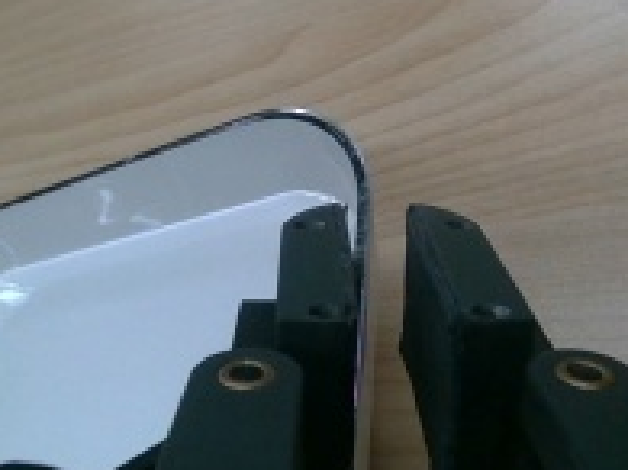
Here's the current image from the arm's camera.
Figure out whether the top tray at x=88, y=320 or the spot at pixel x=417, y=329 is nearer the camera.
spot at pixel x=417, y=329

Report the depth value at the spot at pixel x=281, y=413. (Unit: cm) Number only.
6.4

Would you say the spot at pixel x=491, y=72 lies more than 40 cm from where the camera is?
No

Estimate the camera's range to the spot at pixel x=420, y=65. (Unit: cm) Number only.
19.6

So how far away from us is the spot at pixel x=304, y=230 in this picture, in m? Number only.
0.096

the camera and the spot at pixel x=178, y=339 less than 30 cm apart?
Yes

